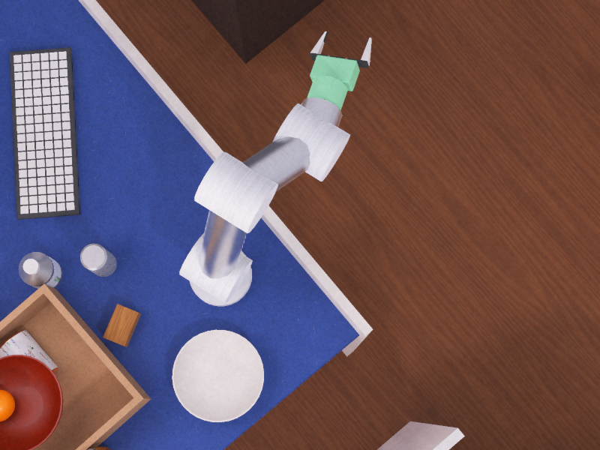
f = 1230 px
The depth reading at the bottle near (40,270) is 7.9 ft.
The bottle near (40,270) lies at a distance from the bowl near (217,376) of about 1.4 ft.
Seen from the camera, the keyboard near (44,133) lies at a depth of 8.4 ft.
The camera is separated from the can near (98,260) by 7.9 ft.
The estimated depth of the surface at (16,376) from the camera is 8.0 ft.
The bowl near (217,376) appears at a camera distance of 8.2 ft.
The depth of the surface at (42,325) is 8.3 ft.
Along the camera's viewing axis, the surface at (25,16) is 8.6 ft out.
